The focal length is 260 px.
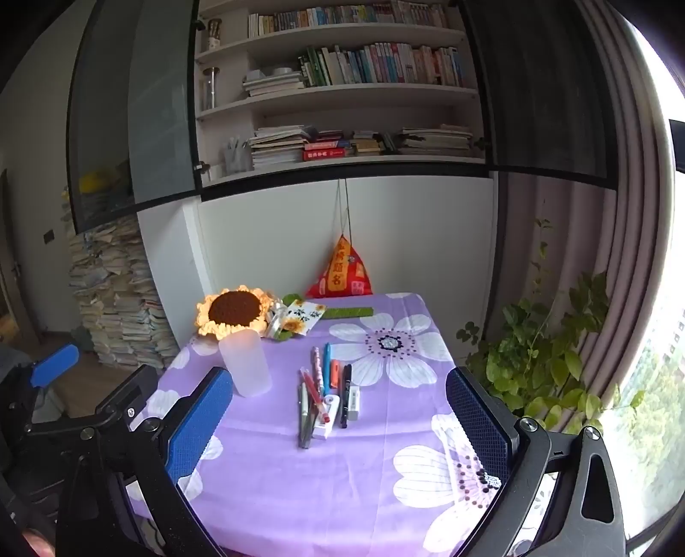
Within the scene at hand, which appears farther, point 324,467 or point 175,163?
point 175,163

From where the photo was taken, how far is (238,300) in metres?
0.586

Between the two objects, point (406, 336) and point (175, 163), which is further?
point (175, 163)

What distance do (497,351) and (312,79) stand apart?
108.6 cm

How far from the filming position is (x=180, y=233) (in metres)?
0.777

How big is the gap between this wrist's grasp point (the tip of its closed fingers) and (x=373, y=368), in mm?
350

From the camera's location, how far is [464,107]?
2.508ft

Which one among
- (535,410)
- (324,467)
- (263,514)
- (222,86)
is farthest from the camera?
(222,86)

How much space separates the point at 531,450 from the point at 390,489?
0.271m

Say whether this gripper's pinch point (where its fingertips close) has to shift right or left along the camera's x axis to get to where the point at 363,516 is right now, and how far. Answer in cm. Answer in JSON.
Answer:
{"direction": "right", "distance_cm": 2.5}

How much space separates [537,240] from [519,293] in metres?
0.217

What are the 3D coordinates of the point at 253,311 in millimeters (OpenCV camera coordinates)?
(-200, 43, 587)

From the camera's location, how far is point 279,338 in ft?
1.776

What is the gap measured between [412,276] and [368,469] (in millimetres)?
727

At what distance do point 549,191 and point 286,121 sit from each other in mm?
1035

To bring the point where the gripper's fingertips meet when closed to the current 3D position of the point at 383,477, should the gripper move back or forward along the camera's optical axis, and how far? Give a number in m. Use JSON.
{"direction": "forward", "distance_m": 0.137}

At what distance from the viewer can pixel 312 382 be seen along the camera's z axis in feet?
1.380

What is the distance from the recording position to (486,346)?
0.713m

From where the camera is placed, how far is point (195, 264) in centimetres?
82.8

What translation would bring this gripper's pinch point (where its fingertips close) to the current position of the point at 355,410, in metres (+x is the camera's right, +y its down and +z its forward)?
(0.021, 0.136, 0.232)

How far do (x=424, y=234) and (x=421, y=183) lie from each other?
174mm

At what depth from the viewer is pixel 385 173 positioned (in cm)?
78.2

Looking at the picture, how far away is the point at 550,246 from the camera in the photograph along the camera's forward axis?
0.596m

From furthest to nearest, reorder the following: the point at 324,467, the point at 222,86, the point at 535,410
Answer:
the point at 222,86, the point at 535,410, the point at 324,467

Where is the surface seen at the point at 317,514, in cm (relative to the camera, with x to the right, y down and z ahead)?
(-2.7, 25.6, 22.4)

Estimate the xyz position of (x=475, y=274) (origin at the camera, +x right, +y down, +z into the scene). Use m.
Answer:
(0.512, -0.071, 0.907)
